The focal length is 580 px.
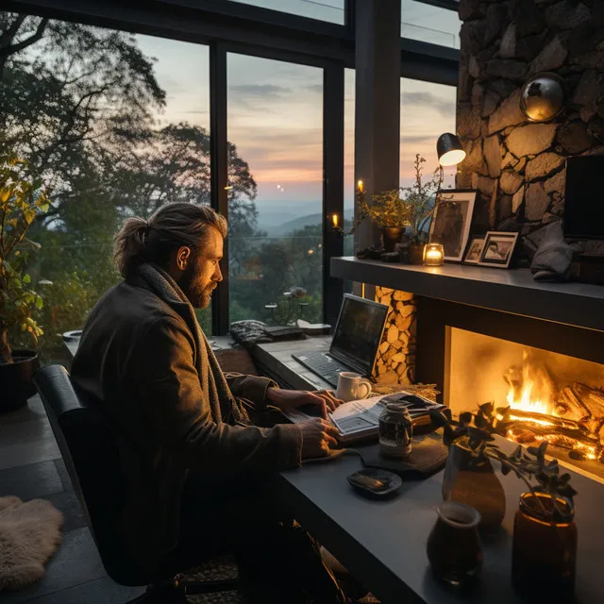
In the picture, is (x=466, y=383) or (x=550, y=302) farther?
(x=466, y=383)

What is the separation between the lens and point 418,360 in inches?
123

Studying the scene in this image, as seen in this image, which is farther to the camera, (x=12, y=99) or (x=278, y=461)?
(x=12, y=99)

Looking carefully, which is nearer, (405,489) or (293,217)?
(405,489)

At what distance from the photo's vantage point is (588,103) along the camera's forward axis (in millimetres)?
2283

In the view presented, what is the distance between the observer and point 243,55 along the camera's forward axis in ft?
13.4

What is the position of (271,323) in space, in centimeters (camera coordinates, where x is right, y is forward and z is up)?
(-23, 443, -16)

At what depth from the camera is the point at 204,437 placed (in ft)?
4.50

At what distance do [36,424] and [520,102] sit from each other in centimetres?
314

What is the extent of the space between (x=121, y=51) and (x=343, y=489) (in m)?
3.45

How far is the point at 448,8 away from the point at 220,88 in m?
2.03

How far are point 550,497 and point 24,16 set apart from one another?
12.9 feet

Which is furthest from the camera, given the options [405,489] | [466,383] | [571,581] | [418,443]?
[466,383]

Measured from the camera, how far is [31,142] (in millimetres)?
3686

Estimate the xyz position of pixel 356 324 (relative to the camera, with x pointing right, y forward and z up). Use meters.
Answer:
(0.26, 2.82, -0.11)

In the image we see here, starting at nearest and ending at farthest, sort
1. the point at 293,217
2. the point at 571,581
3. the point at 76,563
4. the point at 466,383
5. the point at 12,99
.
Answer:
the point at 571,581
the point at 76,563
the point at 466,383
the point at 12,99
the point at 293,217

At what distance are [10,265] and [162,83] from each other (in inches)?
61.4

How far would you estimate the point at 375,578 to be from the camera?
1082 mm

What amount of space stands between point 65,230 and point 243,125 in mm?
1438

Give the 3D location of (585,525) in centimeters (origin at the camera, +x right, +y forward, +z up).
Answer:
(59, 121, -47)

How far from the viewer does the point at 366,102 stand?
3350mm

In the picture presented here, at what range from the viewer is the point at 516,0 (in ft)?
8.46

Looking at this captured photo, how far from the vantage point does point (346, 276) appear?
10.1 ft
